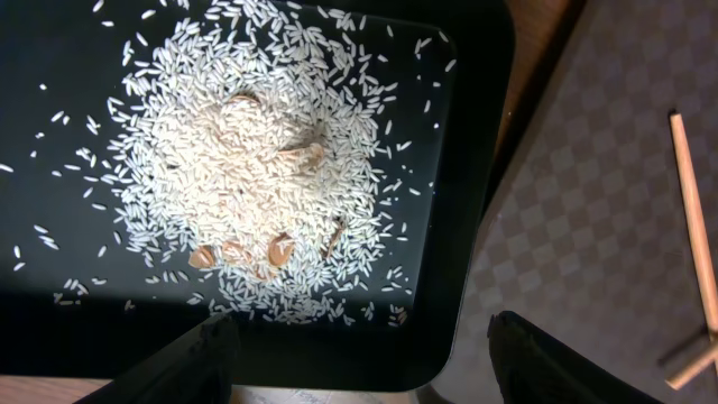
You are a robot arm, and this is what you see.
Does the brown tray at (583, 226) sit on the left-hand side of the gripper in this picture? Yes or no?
no
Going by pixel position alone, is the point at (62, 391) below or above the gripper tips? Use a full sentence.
In the image, the point at (62, 391) is below the gripper tips.
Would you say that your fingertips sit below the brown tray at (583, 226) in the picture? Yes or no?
Yes.
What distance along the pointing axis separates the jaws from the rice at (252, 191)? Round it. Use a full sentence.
In the gripper's forward direction, the gap from the tips to the rice at (252, 191) measures 9 centimetres.
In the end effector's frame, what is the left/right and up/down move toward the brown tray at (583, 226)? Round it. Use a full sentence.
The sideways and vertical offset from the gripper's axis to the brown tray at (583, 226) is 13 centimetres to the right and 3 centimetres down.
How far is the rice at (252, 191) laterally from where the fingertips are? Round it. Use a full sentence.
To line the gripper up with the rice at (252, 191), it needs to move 5 centimetres to the left.
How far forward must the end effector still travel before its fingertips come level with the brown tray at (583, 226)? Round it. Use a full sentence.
Measured along the approach axis, the fingertips are short of the brown tray at (583, 226) by 11 centimetres.
